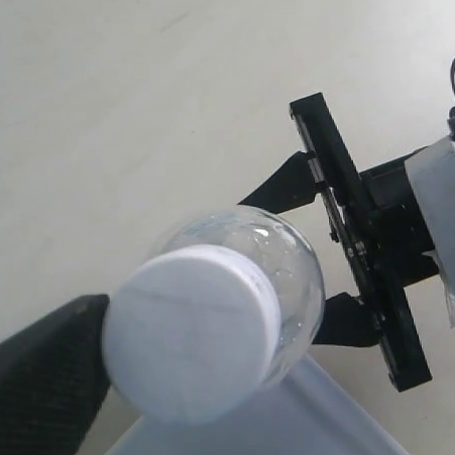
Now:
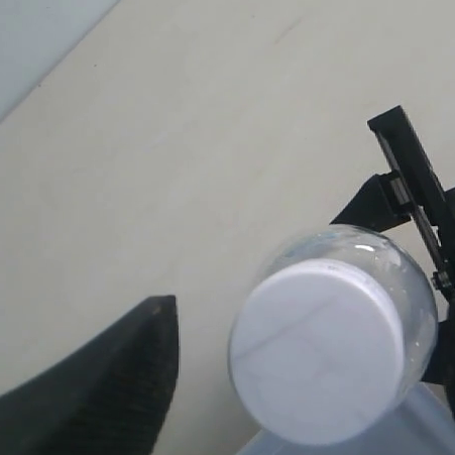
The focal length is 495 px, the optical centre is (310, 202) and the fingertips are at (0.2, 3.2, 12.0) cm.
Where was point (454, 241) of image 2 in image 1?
[370, 215]
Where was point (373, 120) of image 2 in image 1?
[295, 103]
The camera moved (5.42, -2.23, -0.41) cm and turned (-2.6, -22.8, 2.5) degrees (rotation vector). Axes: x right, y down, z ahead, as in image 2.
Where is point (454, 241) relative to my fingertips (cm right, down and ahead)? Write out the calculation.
Same point in image 1: (370, 215)
Lens distortion: small
Corrected for the turn = (370, 215) rotated by (2.6, 22.8, -2.5) degrees = (593, 185)
Disparity in x = 593 - 454 = 139 px
Pixels from centre = 593 - 310 = 283 px
Depth = (focal length * move right - pixels from centre * move ahead) / disparity = (495 * 5.42 - 283 * (-0.41)) / 139 = (2682.9 - (-116.03)) / 139 = 2798.93 / 139 = 20.1 cm
Right of the camera = (x - centre x) * depth / focal length = (454 - 310) * 20.1 / 495 = 5.8 cm
Down from the camera = (y - centre y) * depth / focal length = (241 - 202) * 20.1 / 495 = 1.6 cm
From the fingertips = (right, down, depth) - fingertips = (5.8, 1.6, 20.1) - (0.2, 3.2, 12.0) = (5.6, -1.6, 8.1) cm
Would the fingertips close on that exact spot? no
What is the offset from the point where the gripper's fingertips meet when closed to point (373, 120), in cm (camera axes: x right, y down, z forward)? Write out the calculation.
Same point in image 1: (295, 103)
Lens distortion: small
Corrected for the turn = (295, 103) rotated by (2.6, 22.8, -2.5) degrees = (496, 68)
Disparity in x = 496 - 373 = 123 px
Pixels from centre = 496 - 310 = 186 px
Depth = (focal length * move right - pixels from centre * move ahead) / disparity = (495 * 5.42 - 186 * (-0.41)) / 123 = (2682.9 - (-76.26)) / 123 = 2759.16 / 123 = 22.4 cm
Right of the camera = (x - centre x) * depth / focal length = (373 - 310) * 22.4 / 495 = 2.9 cm
Down from the camera = (y - centre y) * depth / focal length = (120 - 202) * 22.4 / 495 = -3.7 cm
From the fingertips = (right, down, depth) - fingertips = (2.9, -3.7, 22.4) - (0.2, 3.2, 12.0) = (2.7, -6.9, 10.4) cm
Would the fingertips close on that exact spot? no
